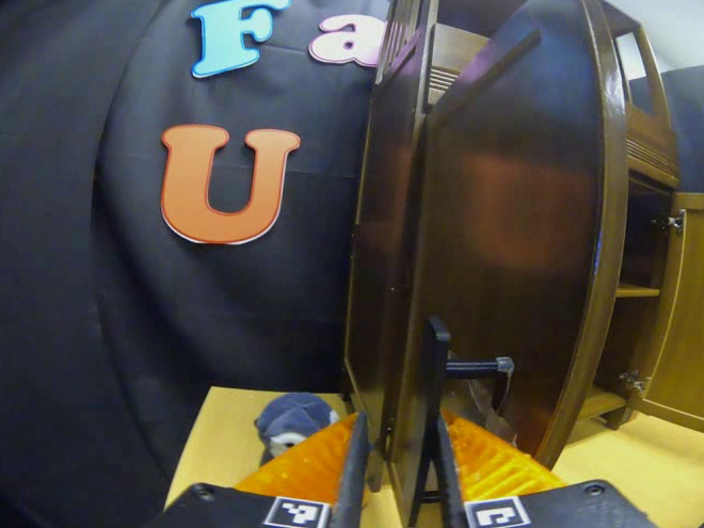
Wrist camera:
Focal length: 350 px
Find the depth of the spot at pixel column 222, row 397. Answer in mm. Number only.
684
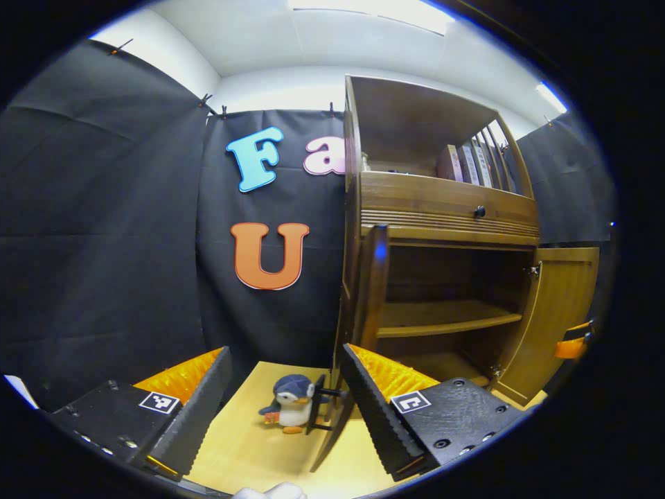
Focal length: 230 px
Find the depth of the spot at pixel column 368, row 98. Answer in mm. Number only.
544
